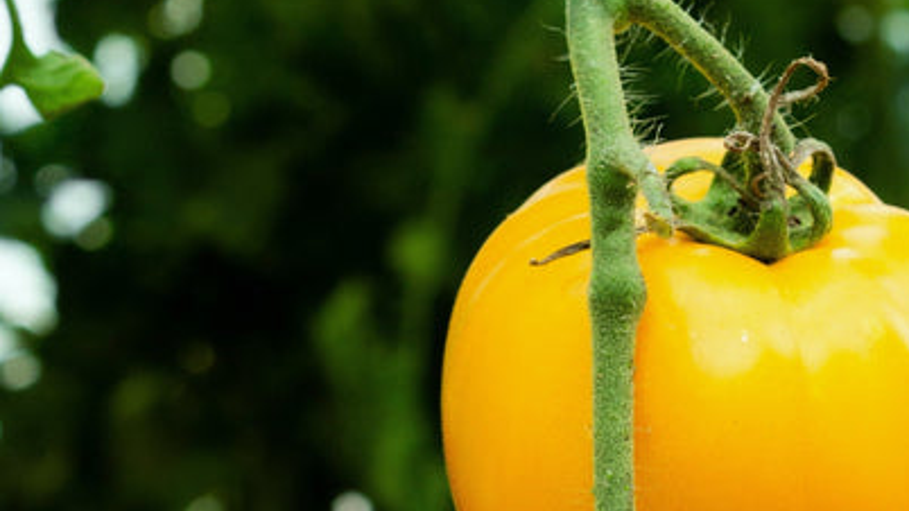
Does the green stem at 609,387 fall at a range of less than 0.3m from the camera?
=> no
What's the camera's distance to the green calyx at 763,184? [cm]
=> 40.5
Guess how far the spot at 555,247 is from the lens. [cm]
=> 40.2
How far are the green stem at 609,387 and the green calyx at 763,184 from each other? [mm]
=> 55
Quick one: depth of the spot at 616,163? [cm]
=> 36.4
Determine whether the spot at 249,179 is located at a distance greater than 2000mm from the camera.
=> no
